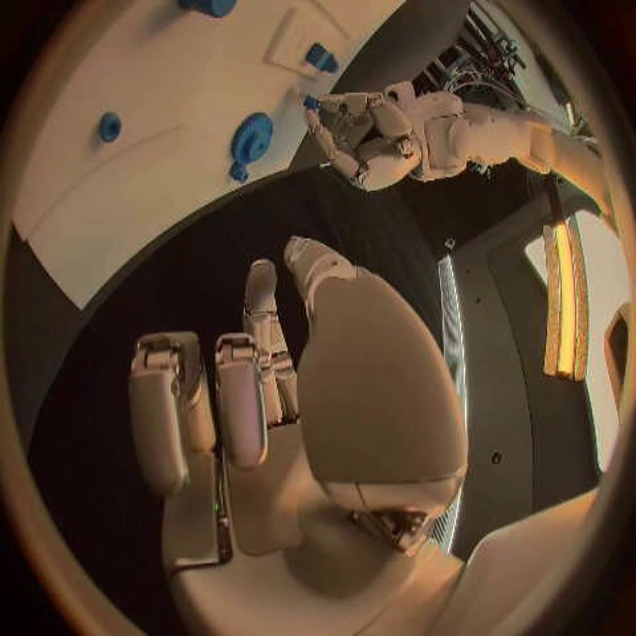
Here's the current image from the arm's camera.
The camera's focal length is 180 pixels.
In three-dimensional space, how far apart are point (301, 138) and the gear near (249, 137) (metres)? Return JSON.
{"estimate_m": 0.169}
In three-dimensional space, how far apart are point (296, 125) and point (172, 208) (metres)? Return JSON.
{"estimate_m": 0.216}
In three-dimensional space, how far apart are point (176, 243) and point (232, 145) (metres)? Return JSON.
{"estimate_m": 0.126}
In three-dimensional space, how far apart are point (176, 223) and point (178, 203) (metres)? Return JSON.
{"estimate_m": 0.029}
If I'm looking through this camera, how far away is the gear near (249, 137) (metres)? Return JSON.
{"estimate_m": 0.161}
